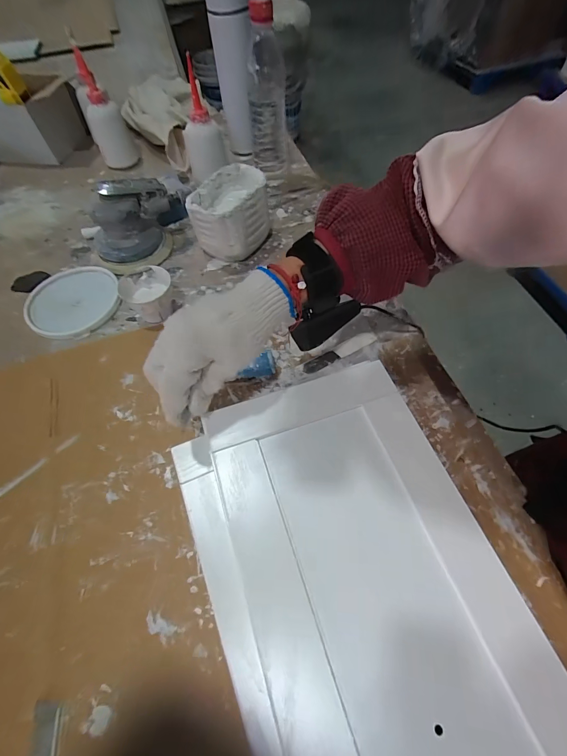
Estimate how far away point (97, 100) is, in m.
0.581
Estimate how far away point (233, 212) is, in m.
0.449
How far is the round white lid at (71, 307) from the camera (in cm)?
46.8
